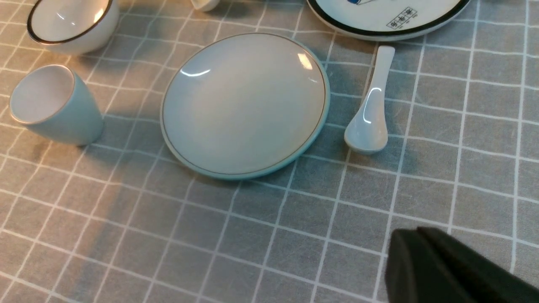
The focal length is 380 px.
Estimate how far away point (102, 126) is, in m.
0.443
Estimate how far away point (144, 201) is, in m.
0.393
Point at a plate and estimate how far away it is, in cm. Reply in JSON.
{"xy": [244, 105], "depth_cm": 41.5}
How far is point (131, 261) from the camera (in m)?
0.369
